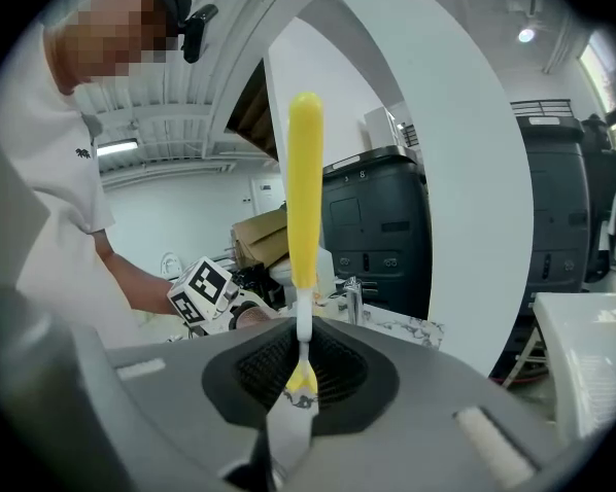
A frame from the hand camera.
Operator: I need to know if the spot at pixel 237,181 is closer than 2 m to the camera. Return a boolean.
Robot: False
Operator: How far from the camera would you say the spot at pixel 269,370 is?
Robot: ~0.07 m.
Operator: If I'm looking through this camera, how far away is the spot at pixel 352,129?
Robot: ~1.40 m.
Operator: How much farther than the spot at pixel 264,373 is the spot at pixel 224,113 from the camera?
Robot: ~1.42 m.
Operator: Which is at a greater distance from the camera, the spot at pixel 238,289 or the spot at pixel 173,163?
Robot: The spot at pixel 173,163.
